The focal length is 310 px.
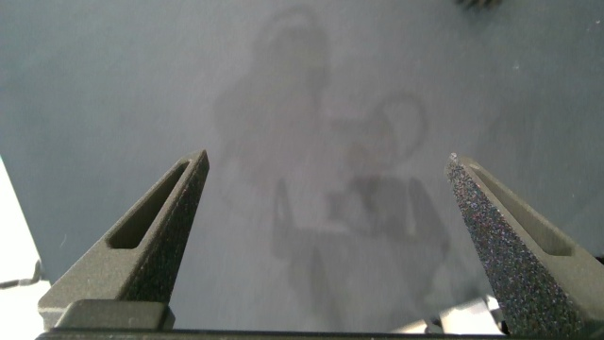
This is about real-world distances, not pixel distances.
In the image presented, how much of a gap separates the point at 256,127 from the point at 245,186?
1.94 inches

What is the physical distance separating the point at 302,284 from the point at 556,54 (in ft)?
0.828

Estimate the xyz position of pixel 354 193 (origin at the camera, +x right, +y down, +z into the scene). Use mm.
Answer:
(41, 18, 239)

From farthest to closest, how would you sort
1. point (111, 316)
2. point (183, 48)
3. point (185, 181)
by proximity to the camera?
point (183, 48) > point (185, 181) > point (111, 316)

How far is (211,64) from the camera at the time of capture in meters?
0.259

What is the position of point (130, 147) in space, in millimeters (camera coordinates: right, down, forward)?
(-153, -19, 272)

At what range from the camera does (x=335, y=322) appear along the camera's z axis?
241 millimetres

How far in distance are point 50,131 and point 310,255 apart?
26.8cm

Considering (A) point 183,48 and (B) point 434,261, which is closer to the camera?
(B) point 434,261

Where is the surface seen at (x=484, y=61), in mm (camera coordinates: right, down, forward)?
(134, -79, 223)

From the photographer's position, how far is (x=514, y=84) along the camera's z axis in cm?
22.0

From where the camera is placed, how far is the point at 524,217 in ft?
0.298

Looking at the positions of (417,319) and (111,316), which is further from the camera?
(417,319)

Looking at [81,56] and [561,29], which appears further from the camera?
[81,56]

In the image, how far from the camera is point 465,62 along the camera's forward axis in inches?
8.87

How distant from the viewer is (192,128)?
26.2 cm

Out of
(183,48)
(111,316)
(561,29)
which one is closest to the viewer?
(111,316)

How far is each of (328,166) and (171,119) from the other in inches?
5.62

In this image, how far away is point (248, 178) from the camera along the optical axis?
0.254 metres

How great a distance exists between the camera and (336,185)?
242 millimetres

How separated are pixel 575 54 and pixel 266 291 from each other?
0.288m

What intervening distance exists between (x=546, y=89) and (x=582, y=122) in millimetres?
33

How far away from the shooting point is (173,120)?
10.44 inches
